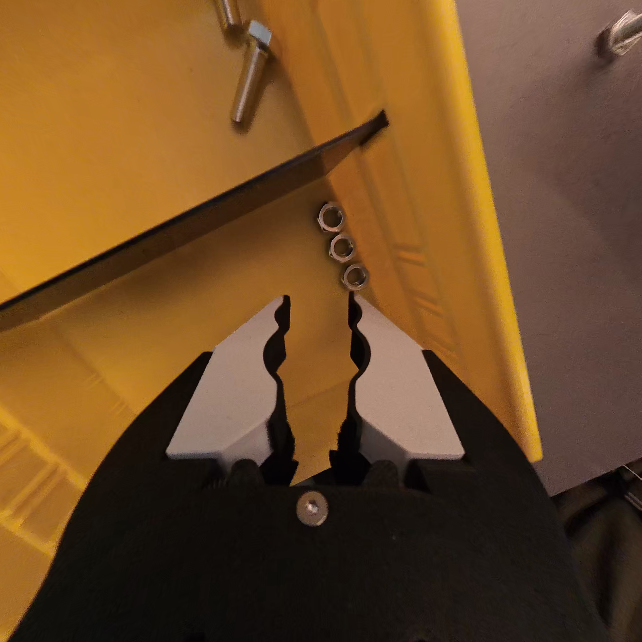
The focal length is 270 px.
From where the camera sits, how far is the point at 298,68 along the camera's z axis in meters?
0.12

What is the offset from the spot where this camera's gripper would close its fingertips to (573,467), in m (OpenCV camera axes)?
(0.254, 0.161, 0.118)

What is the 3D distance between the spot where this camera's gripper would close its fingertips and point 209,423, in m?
0.10

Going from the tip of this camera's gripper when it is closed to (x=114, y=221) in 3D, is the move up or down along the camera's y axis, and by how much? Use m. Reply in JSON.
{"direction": "up", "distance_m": 0.039}

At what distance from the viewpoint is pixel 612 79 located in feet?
0.52

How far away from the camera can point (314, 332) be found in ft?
0.60

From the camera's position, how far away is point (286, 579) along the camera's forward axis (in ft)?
0.14

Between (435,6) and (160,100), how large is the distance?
0.13 meters

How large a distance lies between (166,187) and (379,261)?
12.0 cm

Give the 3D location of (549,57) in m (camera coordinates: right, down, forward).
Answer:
(0.128, -0.148, 0.151)

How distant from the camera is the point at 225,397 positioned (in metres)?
0.08

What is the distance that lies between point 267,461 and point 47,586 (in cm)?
14.5

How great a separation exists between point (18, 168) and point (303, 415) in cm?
21.0

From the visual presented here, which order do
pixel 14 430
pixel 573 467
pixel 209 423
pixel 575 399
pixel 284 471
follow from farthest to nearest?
pixel 573 467, pixel 575 399, pixel 284 471, pixel 14 430, pixel 209 423

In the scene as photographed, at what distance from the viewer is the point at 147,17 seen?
0.12m

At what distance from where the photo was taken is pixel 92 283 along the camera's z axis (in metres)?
0.12

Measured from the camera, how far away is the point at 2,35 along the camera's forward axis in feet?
0.39

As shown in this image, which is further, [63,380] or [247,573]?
[63,380]

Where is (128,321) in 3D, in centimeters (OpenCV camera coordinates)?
(-11.7, 0.0, 16.4)

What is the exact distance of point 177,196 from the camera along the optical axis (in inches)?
5.72

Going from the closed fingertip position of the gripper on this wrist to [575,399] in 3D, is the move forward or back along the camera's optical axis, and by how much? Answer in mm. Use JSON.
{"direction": "forward", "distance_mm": 88}

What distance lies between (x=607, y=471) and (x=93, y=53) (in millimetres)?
515

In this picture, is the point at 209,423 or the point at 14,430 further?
the point at 14,430

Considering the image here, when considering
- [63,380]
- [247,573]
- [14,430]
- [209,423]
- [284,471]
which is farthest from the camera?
[284,471]

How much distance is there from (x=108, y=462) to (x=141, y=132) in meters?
0.15

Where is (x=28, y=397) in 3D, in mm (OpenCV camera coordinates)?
(-144, 38, 132)
